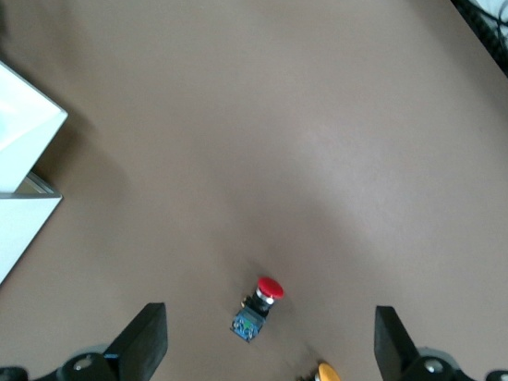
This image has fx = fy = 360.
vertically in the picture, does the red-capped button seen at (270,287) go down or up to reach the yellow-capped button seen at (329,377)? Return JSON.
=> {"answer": "down"}
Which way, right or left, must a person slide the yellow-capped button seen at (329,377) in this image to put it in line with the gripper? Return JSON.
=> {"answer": "left"}
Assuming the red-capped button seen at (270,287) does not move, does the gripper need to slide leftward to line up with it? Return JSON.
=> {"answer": true}
